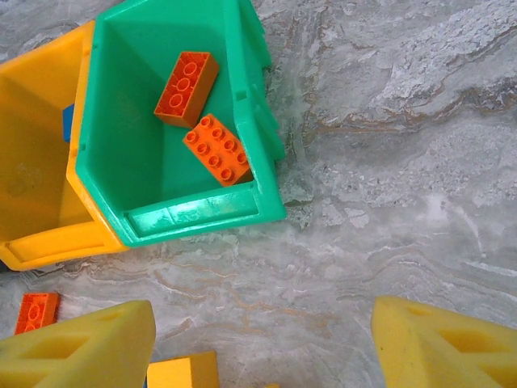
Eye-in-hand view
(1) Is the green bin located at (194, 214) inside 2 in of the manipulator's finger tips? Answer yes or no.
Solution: No.
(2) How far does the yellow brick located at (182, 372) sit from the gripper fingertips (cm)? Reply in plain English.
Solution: The yellow brick located at (182, 372) sits 12.3 cm from the gripper's fingertips.
